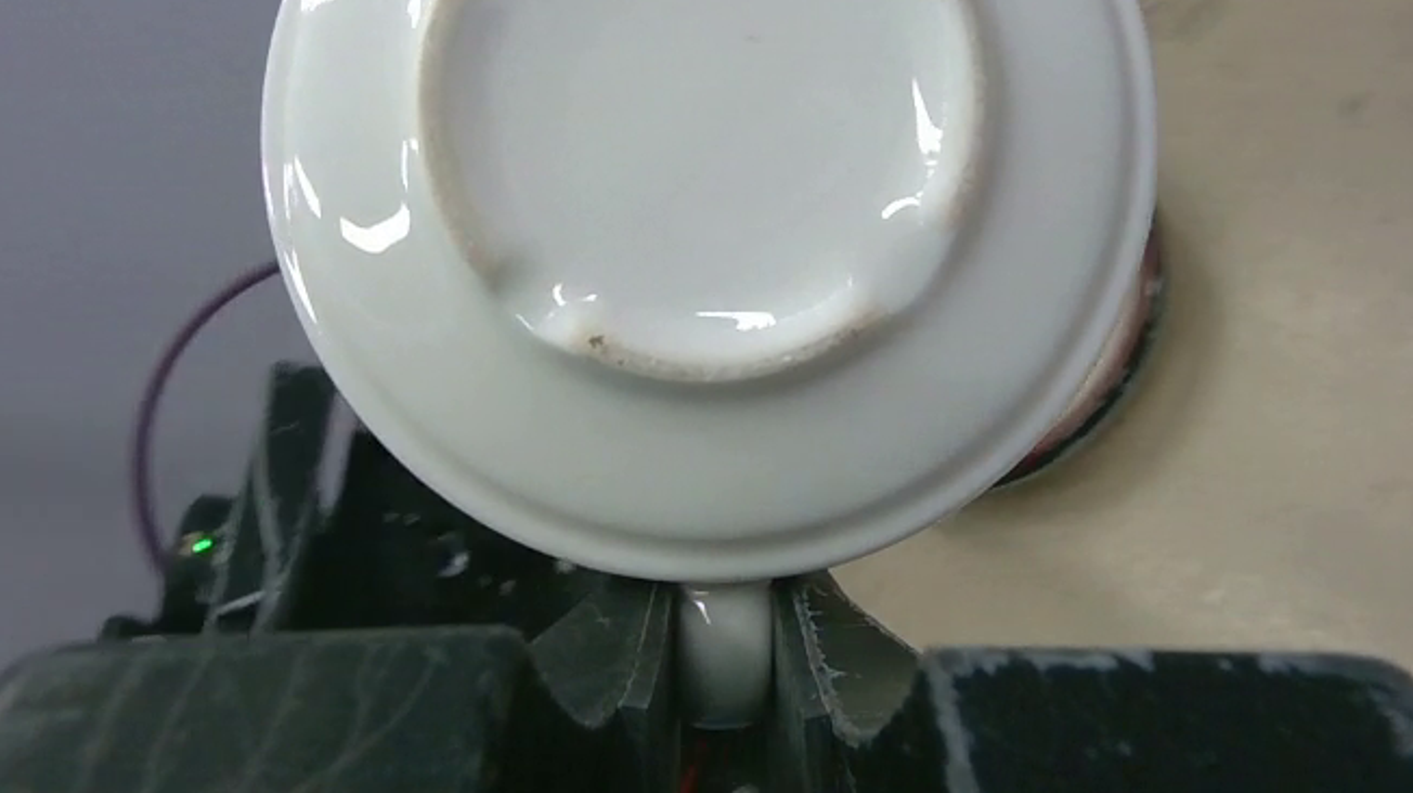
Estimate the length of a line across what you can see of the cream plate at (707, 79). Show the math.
Actual size ≈ 10.1 cm
Opposite edges: (265, 179), (1151, 179)
Size in pixels = 1151 - 265 = 886 px
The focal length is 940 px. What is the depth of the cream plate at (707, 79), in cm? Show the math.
Depth = focal length * actual size / size in pixels = 940 * 10.1 / 886 = 10.7 cm
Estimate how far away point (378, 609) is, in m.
0.289
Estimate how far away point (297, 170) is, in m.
0.106
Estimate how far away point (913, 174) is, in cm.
9.9
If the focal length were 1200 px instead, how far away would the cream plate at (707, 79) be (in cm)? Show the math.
Depth = focal length * actual size / size in pixels = 1200 * 10.1 / 886 = 13.7 cm
